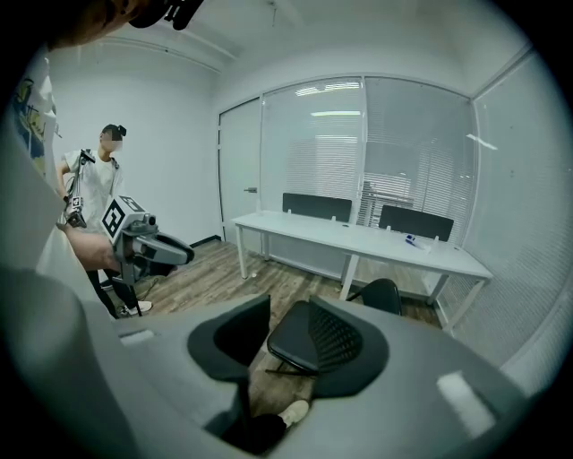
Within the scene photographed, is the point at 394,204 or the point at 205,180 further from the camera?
the point at 205,180

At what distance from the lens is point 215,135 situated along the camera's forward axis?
1887 mm

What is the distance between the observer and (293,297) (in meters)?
1.34

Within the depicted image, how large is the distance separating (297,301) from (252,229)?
0.73 meters

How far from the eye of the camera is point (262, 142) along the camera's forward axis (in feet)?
5.05

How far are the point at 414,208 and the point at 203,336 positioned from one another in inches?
61.90

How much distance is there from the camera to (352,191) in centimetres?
124.7

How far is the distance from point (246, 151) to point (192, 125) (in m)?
1.10

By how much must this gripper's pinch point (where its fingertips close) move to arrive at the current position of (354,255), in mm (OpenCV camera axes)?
(452, 120, 749)

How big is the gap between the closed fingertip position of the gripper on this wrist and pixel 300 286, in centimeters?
152.8

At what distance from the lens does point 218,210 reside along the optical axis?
2.30 meters

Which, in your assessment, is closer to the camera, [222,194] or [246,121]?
[246,121]

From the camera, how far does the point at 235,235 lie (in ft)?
7.57

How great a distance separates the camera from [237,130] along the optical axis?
66.38 inches

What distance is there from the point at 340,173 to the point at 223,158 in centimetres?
185.8

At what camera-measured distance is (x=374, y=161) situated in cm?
107.4

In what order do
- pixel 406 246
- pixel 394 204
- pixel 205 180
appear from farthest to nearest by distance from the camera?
1. pixel 205 180
2. pixel 394 204
3. pixel 406 246

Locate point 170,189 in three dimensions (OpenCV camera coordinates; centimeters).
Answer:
(-175.0, -59.4, 159.3)

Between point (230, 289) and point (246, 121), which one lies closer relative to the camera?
point (230, 289)

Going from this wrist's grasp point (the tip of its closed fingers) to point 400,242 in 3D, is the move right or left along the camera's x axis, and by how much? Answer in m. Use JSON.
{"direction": "right", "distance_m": 0.905}

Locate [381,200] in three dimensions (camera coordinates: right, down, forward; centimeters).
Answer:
(89.7, -28.0, 113.2)

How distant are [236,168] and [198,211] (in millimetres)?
1014

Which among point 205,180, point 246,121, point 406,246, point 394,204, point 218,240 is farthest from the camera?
point 218,240

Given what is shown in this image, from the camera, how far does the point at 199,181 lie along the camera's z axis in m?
1.98

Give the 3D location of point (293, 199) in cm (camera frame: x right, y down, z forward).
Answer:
(5.7, -34.8, 154.0)

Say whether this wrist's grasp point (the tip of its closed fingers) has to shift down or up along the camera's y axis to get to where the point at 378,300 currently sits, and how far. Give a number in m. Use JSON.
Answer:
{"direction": "down", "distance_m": 0.237}

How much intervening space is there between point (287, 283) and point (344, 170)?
1382mm
